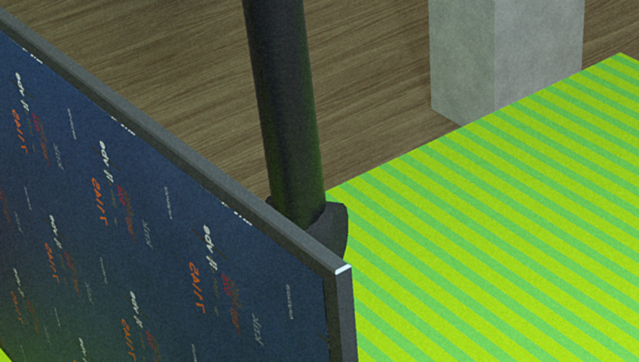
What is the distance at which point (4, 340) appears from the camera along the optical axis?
102.0 cm

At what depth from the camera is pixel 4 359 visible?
1.214 meters

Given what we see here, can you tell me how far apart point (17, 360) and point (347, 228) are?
30.3 cm

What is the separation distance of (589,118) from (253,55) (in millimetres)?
649

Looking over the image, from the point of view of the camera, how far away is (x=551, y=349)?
3.834 ft

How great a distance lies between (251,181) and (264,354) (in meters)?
2.156

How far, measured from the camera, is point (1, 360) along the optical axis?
1.214m

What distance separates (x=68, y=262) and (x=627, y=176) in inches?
31.03

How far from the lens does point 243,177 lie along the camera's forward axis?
274.9 centimetres

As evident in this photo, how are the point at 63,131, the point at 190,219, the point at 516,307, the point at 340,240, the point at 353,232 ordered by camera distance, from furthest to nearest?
1. the point at 353,232
2. the point at 516,307
3. the point at 340,240
4. the point at 63,131
5. the point at 190,219

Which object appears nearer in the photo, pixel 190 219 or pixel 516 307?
pixel 190 219

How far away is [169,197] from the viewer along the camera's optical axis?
0.603 metres

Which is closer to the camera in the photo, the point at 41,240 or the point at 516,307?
the point at 41,240

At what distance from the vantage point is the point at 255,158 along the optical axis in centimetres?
280.9

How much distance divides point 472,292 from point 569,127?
32.9 centimetres

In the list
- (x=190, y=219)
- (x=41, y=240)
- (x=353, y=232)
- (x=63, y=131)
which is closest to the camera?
(x=190, y=219)

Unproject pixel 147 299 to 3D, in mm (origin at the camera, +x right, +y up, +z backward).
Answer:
(-95, -65, -689)

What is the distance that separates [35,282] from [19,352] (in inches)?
5.82

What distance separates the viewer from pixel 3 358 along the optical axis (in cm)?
121.5

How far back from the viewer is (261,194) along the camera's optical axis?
268.9 centimetres

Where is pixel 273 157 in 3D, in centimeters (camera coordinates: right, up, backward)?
(-3.8, 1.9, -102.0)

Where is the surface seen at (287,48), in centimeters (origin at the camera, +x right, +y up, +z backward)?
(-2.4, 10.1, -95.3)
